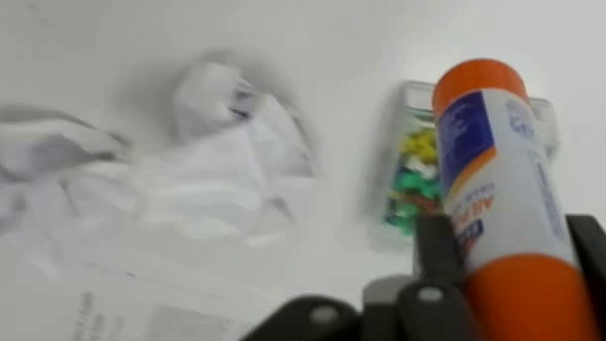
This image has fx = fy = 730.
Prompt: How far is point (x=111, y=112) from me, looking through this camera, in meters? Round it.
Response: about 0.34 m

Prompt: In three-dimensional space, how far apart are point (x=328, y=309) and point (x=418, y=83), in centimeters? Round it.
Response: about 21 cm

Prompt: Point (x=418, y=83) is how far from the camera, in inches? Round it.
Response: about 12 in

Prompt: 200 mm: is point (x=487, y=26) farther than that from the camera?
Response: yes

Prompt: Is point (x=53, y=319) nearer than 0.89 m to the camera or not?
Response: yes

